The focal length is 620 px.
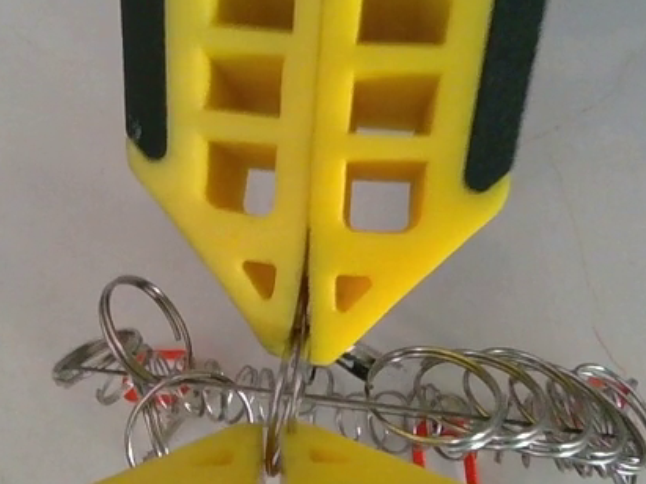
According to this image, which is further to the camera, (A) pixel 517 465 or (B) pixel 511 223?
(B) pixel 511 223

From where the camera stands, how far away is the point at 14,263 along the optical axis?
0.958 ft

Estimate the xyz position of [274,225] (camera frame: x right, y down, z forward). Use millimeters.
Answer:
(-7, -2, 86)

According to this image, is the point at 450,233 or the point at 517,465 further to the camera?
the point at 517,465

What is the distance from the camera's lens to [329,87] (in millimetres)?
79

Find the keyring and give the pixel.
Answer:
(499, 403)

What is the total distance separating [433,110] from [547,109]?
0.656 feet

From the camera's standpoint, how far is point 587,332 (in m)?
0.237

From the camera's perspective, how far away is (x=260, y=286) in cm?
9.1

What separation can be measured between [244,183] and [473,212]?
3.7 centimetres

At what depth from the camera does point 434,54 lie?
7.7 centimetres

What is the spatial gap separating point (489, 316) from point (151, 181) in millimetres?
185

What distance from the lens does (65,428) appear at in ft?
0.869

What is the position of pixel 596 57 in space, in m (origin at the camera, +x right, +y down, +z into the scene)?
(0.113, -0.077, 0.264)

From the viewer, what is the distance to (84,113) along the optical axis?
30.7cm

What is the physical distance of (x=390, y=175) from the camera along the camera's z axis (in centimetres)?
8.8

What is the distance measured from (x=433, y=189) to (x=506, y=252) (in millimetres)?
177

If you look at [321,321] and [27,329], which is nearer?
[321,321]
